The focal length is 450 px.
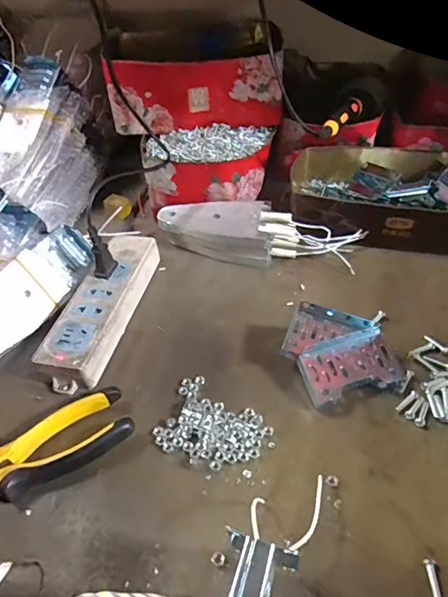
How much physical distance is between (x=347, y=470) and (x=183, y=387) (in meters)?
0.148

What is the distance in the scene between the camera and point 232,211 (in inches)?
20.41

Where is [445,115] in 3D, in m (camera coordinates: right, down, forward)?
(0.277, -0.229, 0.565)

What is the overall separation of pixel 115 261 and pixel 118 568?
0.280 meters

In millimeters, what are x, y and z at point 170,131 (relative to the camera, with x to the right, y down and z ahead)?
(-67, -208, 560)

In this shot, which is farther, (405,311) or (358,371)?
(405,311)

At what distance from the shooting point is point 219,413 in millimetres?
367

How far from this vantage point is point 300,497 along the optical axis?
32.1 cm

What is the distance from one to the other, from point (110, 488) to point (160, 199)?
338 mm

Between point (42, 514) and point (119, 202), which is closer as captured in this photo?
point (42, 514)

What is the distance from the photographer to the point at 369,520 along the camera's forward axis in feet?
1.013

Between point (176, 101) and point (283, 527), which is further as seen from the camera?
point (176, 101)

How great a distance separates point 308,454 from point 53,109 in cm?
48.8

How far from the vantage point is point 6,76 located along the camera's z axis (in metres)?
0.560

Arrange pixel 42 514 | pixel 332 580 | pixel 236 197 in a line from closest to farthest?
pixel 332 580 → pixel 42 514 → pixel 236 197

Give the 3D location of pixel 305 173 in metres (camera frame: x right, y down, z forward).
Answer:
(0.103, -0.159, 0.574)

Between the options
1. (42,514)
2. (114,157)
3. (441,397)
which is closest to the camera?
(42,514)

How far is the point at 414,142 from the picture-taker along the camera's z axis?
0.536 m

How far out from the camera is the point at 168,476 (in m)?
0.336

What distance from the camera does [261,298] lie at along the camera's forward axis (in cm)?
46.5

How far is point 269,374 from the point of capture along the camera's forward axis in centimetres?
39.8

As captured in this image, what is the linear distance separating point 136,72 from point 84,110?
105 millimetres

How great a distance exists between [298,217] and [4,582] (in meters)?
0.415
